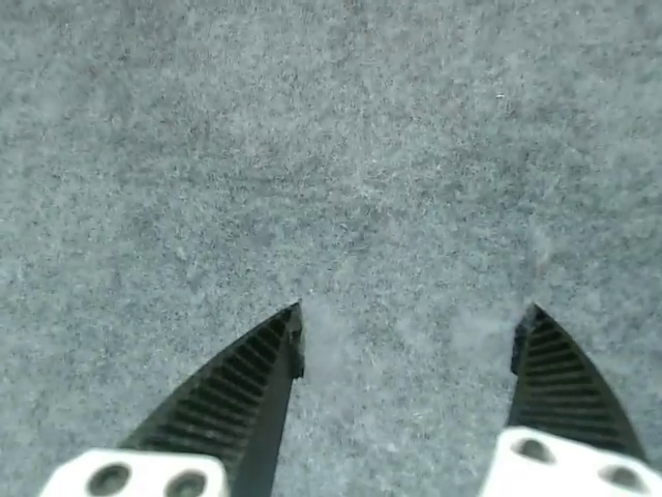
- farther of the spot at pixel 182,203 and the spot at pixel 497,284: the spot at pixel 182,203
- viewer distance to the spot at pixel 137,257: 0.219 metres
- nearest to cam (the spot at pixel 81,310|the spot at pixel 585,312): the spot at pixel 585,312
- range the spot at pixel 182,203 to the spot at pixel 585,312: 0.174 metres
- measured depth of the spot at pixel 397,100: 0.197 metres
- depth to the spot at pixel 163,32: 0.226 metres
- the spot at pixel 397,100 → the spot at pixel 137,257 length: 0.138 metres
